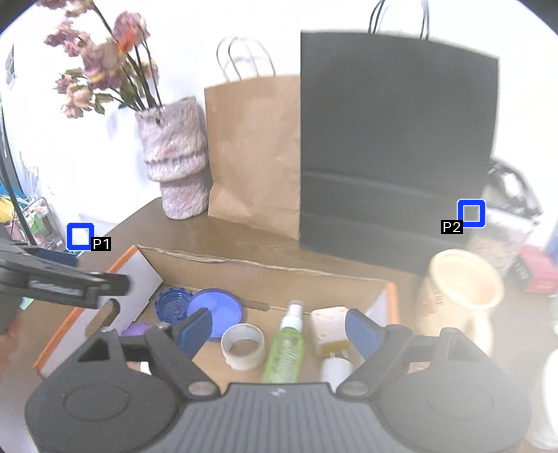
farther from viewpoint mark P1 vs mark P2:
Mark P1
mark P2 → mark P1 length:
165.5 centimeters
